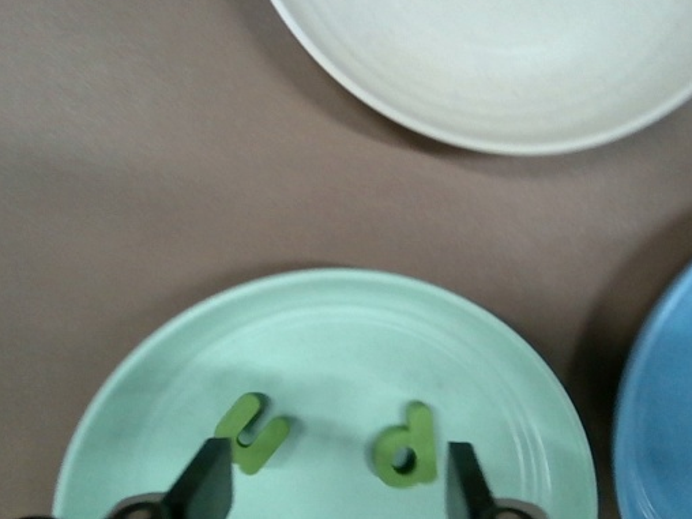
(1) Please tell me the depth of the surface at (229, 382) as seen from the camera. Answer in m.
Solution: 0.198m, roughly.
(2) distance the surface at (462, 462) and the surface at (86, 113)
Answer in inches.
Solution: Straight line: 6.8in.
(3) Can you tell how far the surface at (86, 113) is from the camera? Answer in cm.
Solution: 19.4cm, roughly.
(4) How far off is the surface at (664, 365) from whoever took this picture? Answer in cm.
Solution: 20.3cm.
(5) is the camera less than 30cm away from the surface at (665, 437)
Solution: yes
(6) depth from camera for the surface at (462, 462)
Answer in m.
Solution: The depth is 0.138m.
